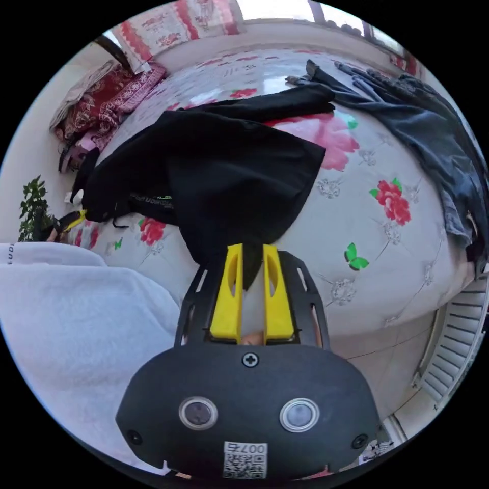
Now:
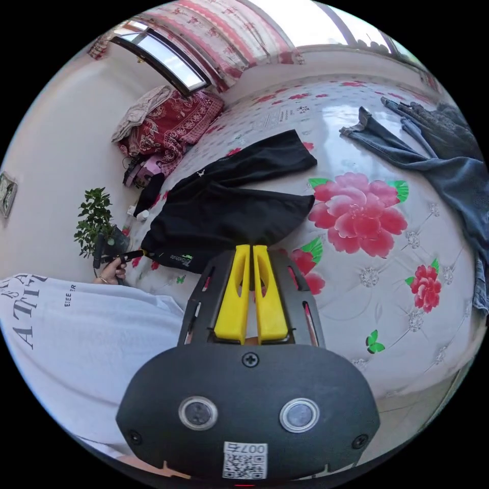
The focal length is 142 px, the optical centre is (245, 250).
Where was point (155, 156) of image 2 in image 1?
[89, 132]
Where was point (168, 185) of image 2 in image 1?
[103, 158]
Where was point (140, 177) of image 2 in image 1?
[75, 158]
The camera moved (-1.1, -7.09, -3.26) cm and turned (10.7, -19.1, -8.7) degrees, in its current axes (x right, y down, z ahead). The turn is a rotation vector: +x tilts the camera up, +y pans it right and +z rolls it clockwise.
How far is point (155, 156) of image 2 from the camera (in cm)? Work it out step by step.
Same point in image 1: (89, 132)
Lens distortion: too large to triangulate
Depth by eye: about 75.5 cm
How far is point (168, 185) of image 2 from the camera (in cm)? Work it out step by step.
Same point in image 1: (103, 158)
Lens distortion: too large to triangulate
Depth by eye: about 72.0 cm
